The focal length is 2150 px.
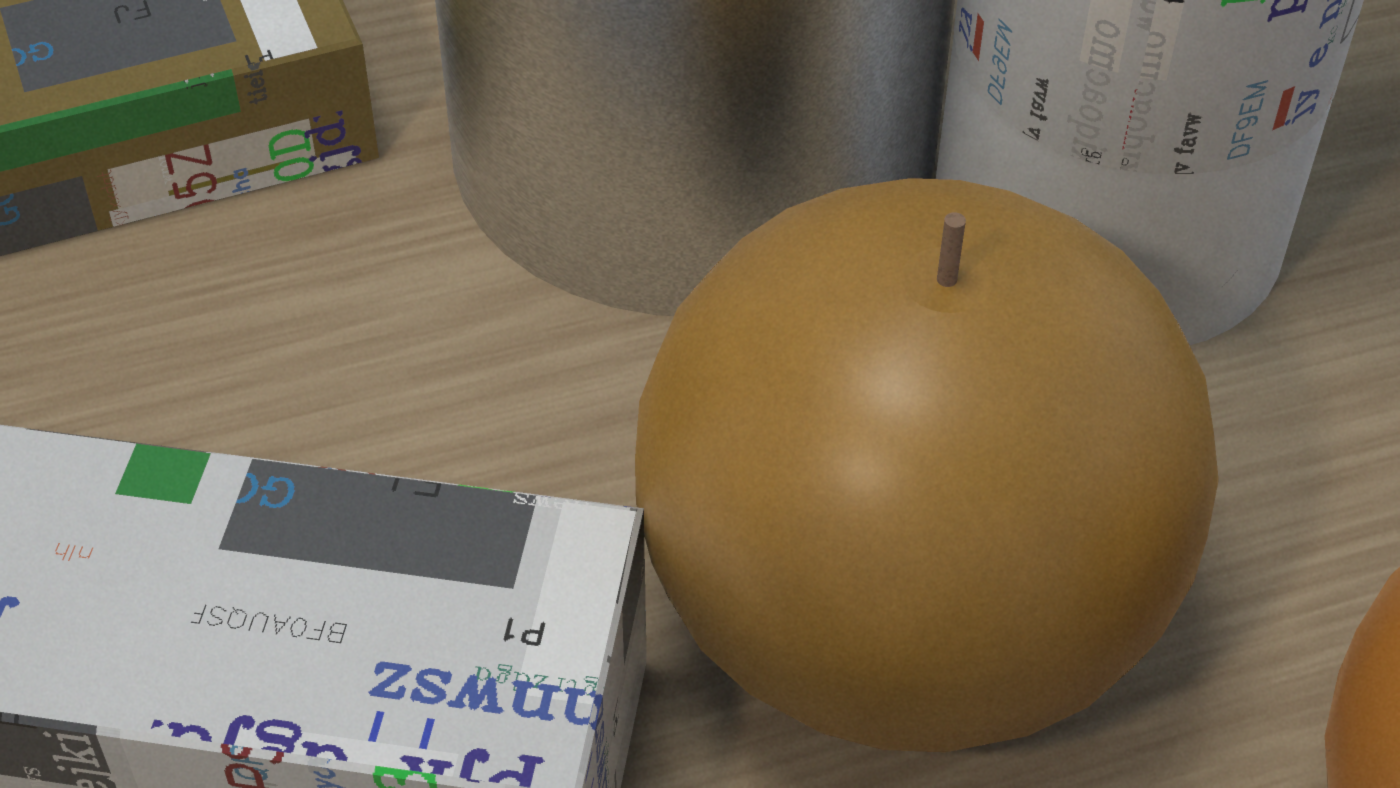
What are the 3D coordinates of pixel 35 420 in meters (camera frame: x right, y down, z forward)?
(-0.105, 0.004, 0.338)

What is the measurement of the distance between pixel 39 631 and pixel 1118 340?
0.453ft

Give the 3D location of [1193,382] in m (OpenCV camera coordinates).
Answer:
(0.062, -0.001, 0.272)

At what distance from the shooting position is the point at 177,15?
1.182ft

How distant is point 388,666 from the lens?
0.867 feet

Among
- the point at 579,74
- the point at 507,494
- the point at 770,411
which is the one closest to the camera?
the point at 770,411

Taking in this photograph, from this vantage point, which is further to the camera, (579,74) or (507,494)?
(579,74)

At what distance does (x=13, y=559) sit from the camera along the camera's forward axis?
0.27m

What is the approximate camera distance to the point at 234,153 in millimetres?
364

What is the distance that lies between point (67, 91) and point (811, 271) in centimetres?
14.6

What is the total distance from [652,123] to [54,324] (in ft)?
0.35

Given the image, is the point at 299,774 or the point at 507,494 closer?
the point at 299,774

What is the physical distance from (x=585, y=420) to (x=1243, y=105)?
111mm

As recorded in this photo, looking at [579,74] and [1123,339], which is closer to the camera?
[1123,339]

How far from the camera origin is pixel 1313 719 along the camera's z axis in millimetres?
304

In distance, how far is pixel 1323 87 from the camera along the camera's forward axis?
319 mm

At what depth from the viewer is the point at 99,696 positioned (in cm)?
26.1

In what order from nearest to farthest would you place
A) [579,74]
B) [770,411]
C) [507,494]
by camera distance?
[770,411] → [507,494] → [579,74]

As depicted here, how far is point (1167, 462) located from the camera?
26.2cm

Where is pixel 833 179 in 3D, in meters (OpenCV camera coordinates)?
(0.021, -0.034, 0.338)

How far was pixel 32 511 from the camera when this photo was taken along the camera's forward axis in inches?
11.00

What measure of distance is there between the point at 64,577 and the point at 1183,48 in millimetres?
167

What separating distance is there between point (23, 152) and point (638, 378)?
0.11m
